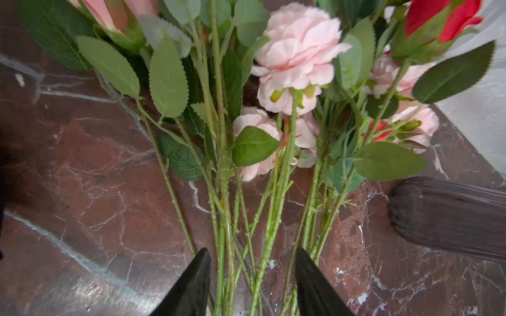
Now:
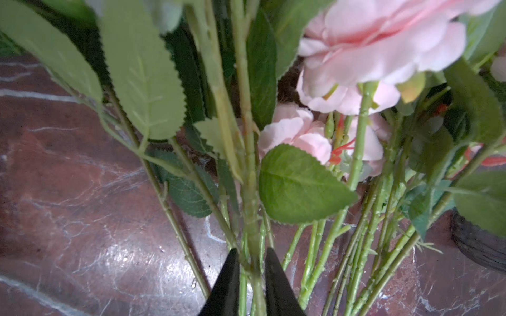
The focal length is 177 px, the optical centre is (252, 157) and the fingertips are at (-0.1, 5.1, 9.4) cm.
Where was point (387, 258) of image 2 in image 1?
[327, 218]
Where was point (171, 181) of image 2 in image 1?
[172, 156]
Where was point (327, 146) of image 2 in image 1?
[276, 133]
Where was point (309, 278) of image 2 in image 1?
[271, 230]
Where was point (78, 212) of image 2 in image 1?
[100, 179]
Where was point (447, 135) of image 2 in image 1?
[346, 125]
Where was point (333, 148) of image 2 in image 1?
[283, 136]
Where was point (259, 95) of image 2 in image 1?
[232, 99]
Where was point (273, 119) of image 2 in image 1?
[241, 113]
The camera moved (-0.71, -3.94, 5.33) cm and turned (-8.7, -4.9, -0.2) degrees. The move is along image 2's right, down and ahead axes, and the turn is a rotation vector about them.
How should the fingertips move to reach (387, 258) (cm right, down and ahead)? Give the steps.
Same point in image 1: (327, 218)
Lens distortion: small
Corrected for the turn = (327, 218) rotated by (8.7, 4.9, 0.2) degrees = (342, 191)
Parallax in y = 191 - 258 = -67 px
Pixels from centre = 191 - 157 = 34 px
Depth = (focal length * move down - pixels from centre * move ahead) / parallax = (177 * (-3.94) - 34 * 5.33) / (-67) = (-697.38 - 181.22) / (-67) = -878.6 / (-67) = 13.1 cm
Right of the camera ~ 10.0 cm
Down from the camera ~ 7.0 cm
Offset = (right, down, depth) - fingertips = (10.0, 7.0, 13.1) - (-0.1, 5.1, 9.4) = (10.1, 1.9, 3.7) cm
Between the fingers? no
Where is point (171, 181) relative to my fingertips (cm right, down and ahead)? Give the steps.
Same point in image 1: (172, 156)
Lens distortion: small
Corrected for the turn = (172, 156) rotated by (8.7, 4.9, 0.2) degrees = (189, 129)
Parallax in y = 129 - 181 = -52 px
Pixels from centre = 129 - 157 = -28 px
Depth = (focal length * move down - pixels from centre * move ahead) / parallax = (177 * (-3.94) - (-28) * 5.33) / (-52) = (-697.38 - (-149.24)) / (-52) = -548.14 / (-52) = 10.5 cm
Right of the camera = (x - centre x) * depth / focal length = (171 - 252) * 10.5 / 177 = -4.8 cm
Down from the camera = (y - centre y) * depth / focal length = (181 - 157) * 10.5 / 177 = 1.4 cm
Offset = (right, down, depth) - fingertips = (-4.8, 1.4, 10.5) - (-0.1, 5.1, 9.4) = (-4.7, -3.7, 1.1) cm
Between the fingers? no
